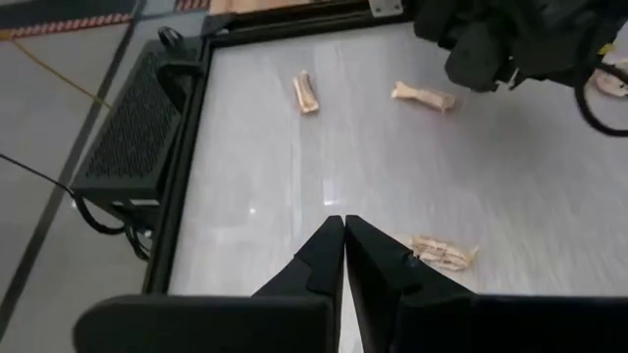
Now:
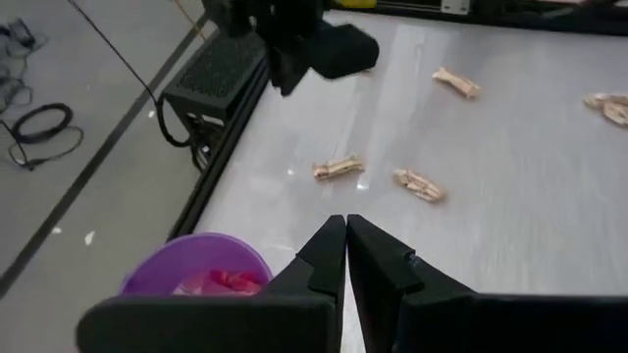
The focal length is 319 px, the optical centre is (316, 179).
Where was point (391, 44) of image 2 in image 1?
[329, 69]
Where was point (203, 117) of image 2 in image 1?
[132, 201]
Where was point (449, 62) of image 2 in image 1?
[405, 73]
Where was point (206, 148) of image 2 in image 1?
[148, 232]
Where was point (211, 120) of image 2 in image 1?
[142, 202]
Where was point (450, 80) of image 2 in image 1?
[416, 96]
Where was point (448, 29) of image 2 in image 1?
[388, 35]
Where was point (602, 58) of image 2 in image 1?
hidden
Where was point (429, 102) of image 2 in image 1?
[401, 131]
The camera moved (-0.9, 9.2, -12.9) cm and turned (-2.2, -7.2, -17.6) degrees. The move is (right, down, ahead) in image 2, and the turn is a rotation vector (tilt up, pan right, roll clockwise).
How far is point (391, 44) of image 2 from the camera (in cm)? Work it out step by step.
In image 1: (329, 69)
Lens distortion: small
With the camera's turn undone = (329, 69) rotated by (2.2, 7.2, 17.6) degrees = (405, 69)
Shift in y = 69 - 44 = 25 px
Pixels from centre = 69 - 179 = -110 px
Depth = (focal length · move down - pixels from centre · move ahead) / shift = (319 · 9.2 - (-110) · (-12.9)) / 25 = (2934.8 - 1419) / 25 = 1515.8 / 25 = 60.6 cm
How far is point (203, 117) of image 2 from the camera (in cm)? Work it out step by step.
In image 1: (132, 201)
Lens distortion: small
With the camera's turn undone = (132, 201) rotated by (2.2, 7.2, 17.6) degrees = (185, 141)
Shift in y = 141 - 117 = 24 px
Pixels from centre = 141 - 179 = -38 px
Depth = (focal length · move down - pixels from centre · move ahead) / shift = (319 · 9.2 - (-38) · (-12.9)) / 24 = (2934.8 - 490.2) / 24 = 2444.6 / 24 = 101.9 cm
